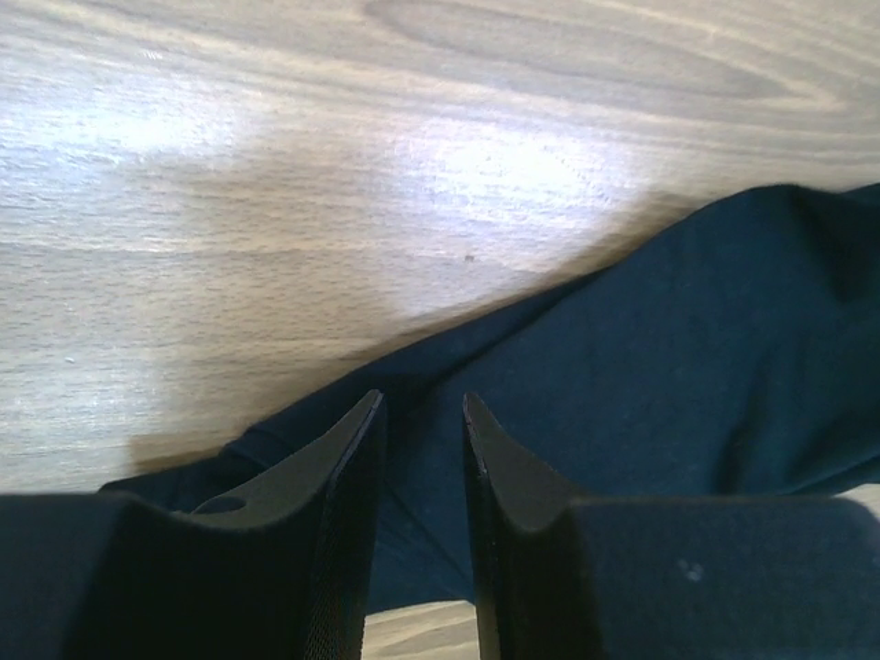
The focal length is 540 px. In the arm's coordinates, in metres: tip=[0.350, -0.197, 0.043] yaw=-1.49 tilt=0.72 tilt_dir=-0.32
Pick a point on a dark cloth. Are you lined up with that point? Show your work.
Dark cloth: at (660, 358)
Spot straight below the gripper: (399, 380)
Error right in the image ≈ 0.096 m
Error up in the image ≈ -0.001 m
Image right, in the arm's axes = (cos(yaw), sin(yaw)) = (cos(-1.49), sin(-1.49)) = (0.081, -0.997)
Image up, in the arm's axes = (-sin(yaw), cos(yaw)) = (0.997, 0.081)
Move = error right × image right + error up × image up = 0.096 × (0.081, -0.997) + (-0.001) × (0.997, 0.081) = (0.007, -0.096) m
Goal = tip + move = (0.350, -0.197) + (0.007, -0.096) = (0.357, -0.293) m
Length of the move = √(0.007² + (-0.096)²) = 0.096 m
Lined up (within 0.02 m)? 0.096 ≥ 0.02, so no
